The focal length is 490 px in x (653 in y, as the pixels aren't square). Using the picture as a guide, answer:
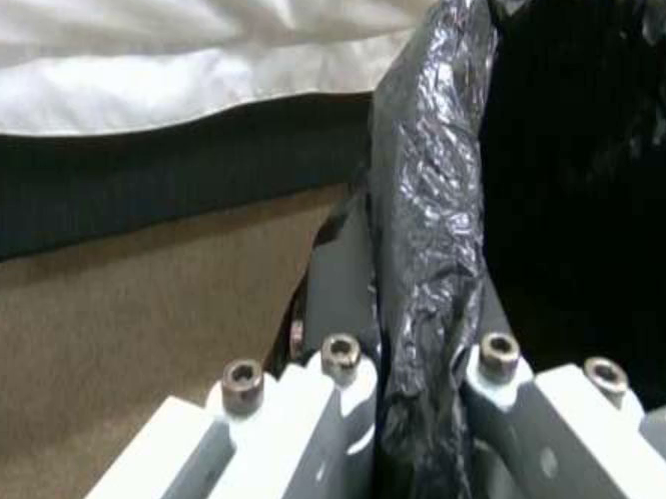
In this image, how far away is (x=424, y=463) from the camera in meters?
0.086

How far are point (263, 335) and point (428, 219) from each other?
501mm

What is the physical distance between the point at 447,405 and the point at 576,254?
17.9cm

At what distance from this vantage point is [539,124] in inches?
7.60

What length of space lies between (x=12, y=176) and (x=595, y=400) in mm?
292

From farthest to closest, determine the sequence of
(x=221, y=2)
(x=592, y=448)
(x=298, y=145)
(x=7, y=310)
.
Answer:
(x=7, y=310), (x=298, y=145), (x=221, y=2), (x=592, y=448)

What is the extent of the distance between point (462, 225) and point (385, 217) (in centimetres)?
1.7

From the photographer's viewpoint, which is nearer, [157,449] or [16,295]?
[157,449]

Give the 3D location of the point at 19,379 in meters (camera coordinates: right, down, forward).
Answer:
(-0.300, 0.093, 0.475)

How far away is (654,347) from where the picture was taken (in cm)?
23.5

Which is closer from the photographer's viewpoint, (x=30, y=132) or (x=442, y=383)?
(x=442, y=383)

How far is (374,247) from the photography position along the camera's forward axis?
0.114 meters

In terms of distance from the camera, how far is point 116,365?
0.510 m

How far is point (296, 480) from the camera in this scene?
2.80 inches

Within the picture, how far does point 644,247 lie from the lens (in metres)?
0.223

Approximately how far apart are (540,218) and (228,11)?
15.9 cm

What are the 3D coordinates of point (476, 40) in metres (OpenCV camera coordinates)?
(0.035, -0.038, 0.118)

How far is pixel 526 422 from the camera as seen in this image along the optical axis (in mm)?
81

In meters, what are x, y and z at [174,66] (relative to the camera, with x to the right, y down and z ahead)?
(-0.071, -0.062, 0.222)

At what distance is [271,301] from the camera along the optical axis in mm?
610

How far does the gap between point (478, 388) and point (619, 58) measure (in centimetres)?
13.7

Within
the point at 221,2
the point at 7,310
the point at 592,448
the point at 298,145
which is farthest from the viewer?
the point at 7,310

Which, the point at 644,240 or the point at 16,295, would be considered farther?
the point at 16,295
